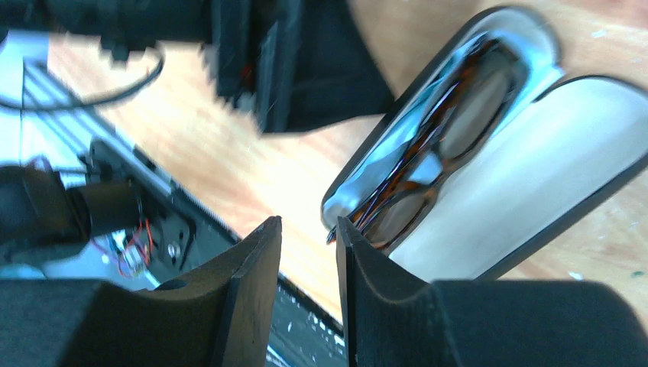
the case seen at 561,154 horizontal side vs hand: Right.
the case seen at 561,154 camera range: 0.180 m.
